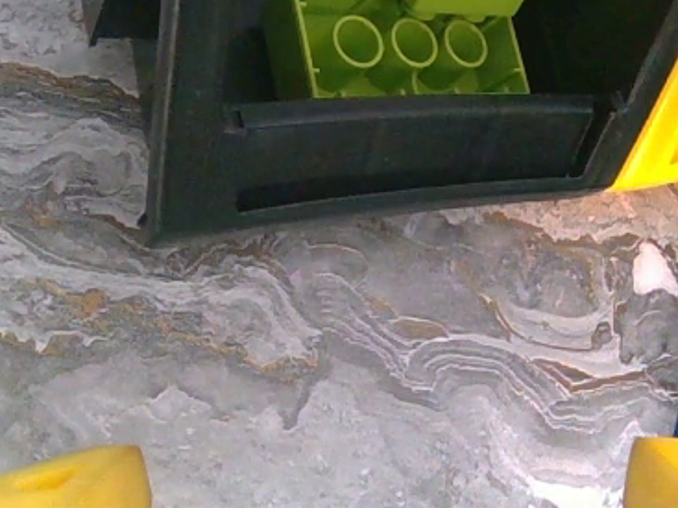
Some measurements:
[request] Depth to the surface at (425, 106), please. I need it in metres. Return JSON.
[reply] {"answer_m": 0.139}
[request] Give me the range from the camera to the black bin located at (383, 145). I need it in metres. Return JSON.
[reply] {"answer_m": 0.138}
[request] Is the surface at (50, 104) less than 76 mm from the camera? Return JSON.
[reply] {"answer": false}
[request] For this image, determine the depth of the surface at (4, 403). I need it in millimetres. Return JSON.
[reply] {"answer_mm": 143}
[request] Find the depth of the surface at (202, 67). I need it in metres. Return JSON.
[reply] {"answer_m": 0.111}
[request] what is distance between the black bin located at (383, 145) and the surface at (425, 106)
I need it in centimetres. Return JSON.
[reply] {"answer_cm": 1.1}
